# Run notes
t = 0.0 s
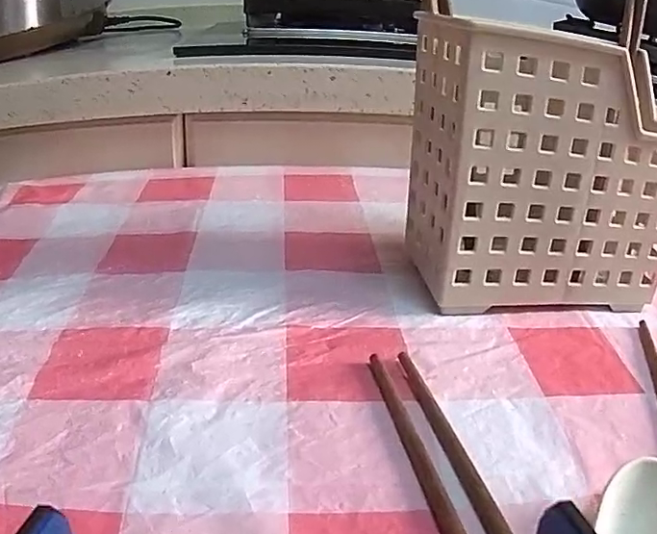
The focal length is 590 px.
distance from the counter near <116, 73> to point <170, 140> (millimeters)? 78
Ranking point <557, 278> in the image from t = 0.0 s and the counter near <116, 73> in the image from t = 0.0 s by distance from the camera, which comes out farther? counter near <116, 73> in the image from t = 0.0 s
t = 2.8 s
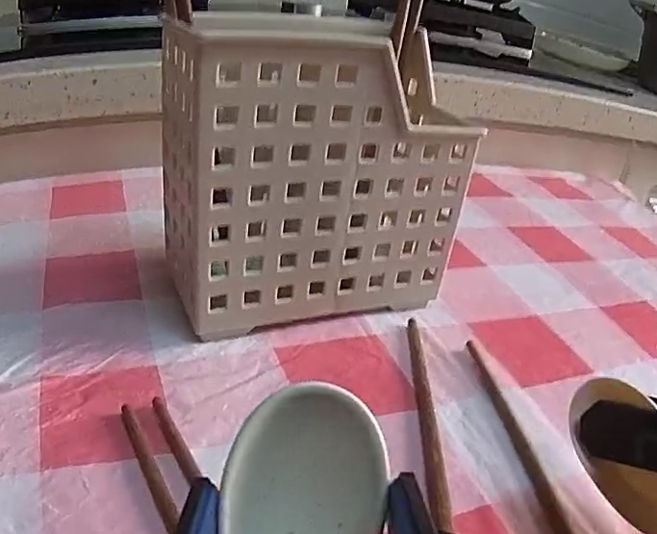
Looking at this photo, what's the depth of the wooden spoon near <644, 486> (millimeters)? 162
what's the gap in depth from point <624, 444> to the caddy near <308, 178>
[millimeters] 105
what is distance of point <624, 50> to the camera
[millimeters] 1351
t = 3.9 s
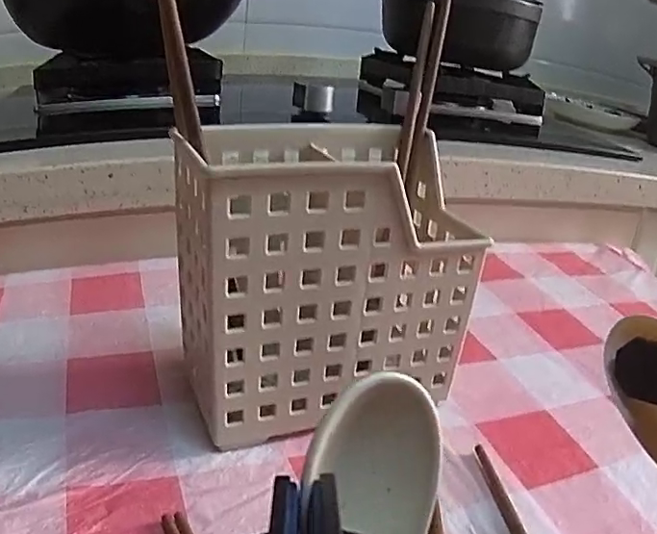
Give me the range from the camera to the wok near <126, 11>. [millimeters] 575
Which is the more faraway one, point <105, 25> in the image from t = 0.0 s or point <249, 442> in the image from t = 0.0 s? point <105, 25> in the image from t = 0.0 s
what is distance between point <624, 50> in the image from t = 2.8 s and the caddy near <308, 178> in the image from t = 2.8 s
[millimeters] 1445
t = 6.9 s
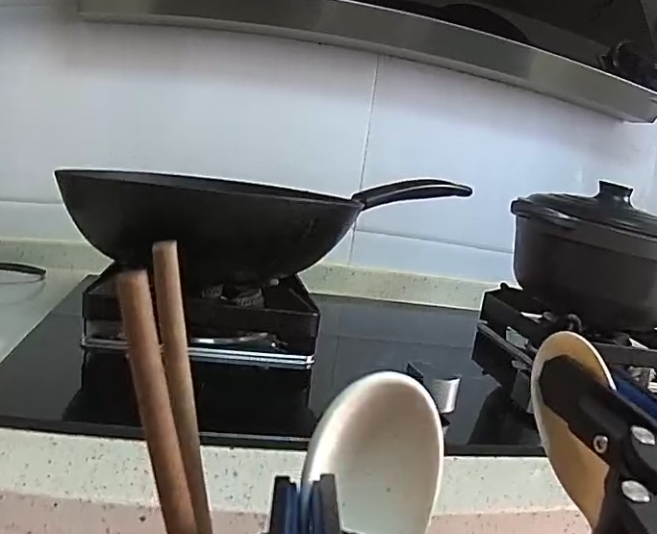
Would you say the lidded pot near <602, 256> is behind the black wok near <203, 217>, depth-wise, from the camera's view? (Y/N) Y
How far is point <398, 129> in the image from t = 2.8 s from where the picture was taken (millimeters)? 270
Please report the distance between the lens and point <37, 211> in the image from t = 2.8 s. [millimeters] 398
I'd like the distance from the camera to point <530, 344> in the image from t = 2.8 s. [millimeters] 325
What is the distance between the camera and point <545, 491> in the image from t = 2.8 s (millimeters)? 225
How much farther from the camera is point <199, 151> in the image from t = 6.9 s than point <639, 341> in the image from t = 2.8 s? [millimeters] 510
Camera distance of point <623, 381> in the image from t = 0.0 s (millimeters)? 262
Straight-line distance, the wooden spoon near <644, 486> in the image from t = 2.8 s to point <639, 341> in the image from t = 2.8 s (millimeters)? 210
